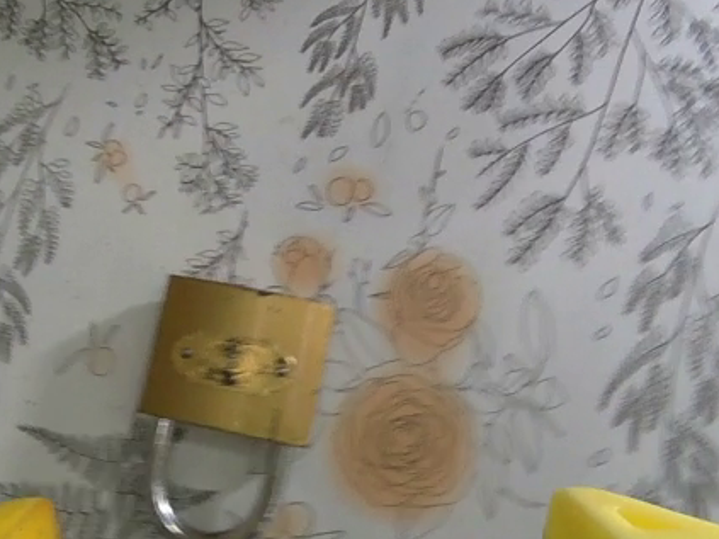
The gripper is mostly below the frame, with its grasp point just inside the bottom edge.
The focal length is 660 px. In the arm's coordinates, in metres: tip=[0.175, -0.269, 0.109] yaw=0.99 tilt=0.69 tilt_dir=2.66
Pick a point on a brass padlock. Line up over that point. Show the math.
Brass padlock: pixel (237, 368)
Spot straight below the gripper: (328, 483)
Offset right in the image ≈ -0.023 m
Offset up in the image ≈ 0.031 m
Image right, in the arm's axes = (cos(yaw), sin(yaw)) = (cos(0.99), sin(0.99)) = (0.549, 0.836)
Image up, in the arm's axes = (-sin(yaw), cos(yaw)) = (-0.836, 0.549)
Move = offset right * image right + offset up * image up = -0.023 * (0.549, 0.836) + 0.031 * (-0.836, 0.549) = (-0.039, -0.002) m
Target = tip + move = (0.175, -0.269) + (-0.039, -0.002) = (0.136, -0.271) m
Distance to move = sqrt((-0.039)^2 + (-0.002)^2) = 0.039 m
Lined up already (within 0.02 m)? 0.039 >= 0.02, so no
